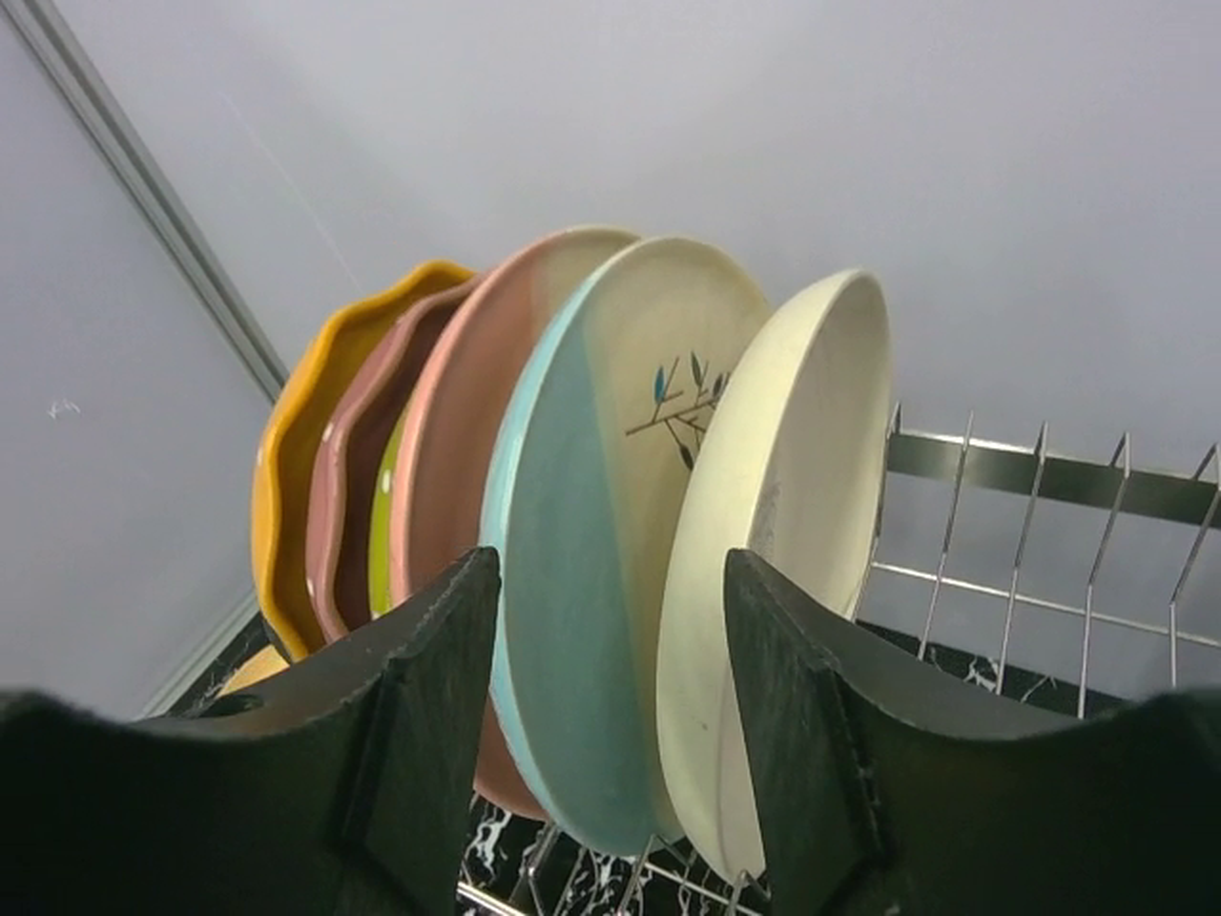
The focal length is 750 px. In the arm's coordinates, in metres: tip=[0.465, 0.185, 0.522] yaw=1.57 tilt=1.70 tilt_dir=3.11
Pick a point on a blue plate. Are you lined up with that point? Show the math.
Blue plate: at (624, 376)
Spot straight below the gripper: (649, 694)
Error right in the picture ~ 0.000 m
Error up in the picture ~ 0.091 m
Picture right, in the arm's axes = (cos(yaw), sin(yaw)) = (cos(1.57), sin(1.57)) = (0.001, 1.000)
Picture up, in the arm's axes = (-sin(yaw), cos(yaw)) = (-1.000, 0.001)
Move = error right * picture right + error up * picture up = 0.000 * (0.001, 1.000) + 0.091 * (-1.000, 0.001) = (-0.091, 0.000) m
New position = tip + move = (0.465, 0.185) + (-0.091, 0.000) = (0.374, 0.185) m
Distance to move = sqrt((-0.091)**2 + 0.000**2) = 0.091 m
Lined up (within 0.02 m)? 0.091 >= 0.02, so no
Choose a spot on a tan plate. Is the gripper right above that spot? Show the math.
Tan plate: at (367, 415)
Spot straight below the gripper: (649, 694)
Error right in the picture ~ -0.081 m
Error up in the picture ~ 0.086 m
Picture right, in the arm's axes = (cos(yaw), sin(yaw)) = (cos(1.57), sin(1.57)) = (0.001, 1.000)
Picture up, in the arm's axes = (-sin(yaw), cos(yaw)) = (-1.000, 0.001)
Move = error right * picture right + error up * picture up = -0.081 * (0.001, 1.000) + 0.086 * (-1.000, 0.001) = (-0.086, -0.081) m
New position = tip + move = (0.465, 0.185) + (-0.086, -0.081) = (0.379, 0.104) m
Distance to move = sqrt((-0.086)**2 + (-0.081)**2) = 0.118 m
Lined up (within 0.02 m)? 0.118 >= 0.02, so no
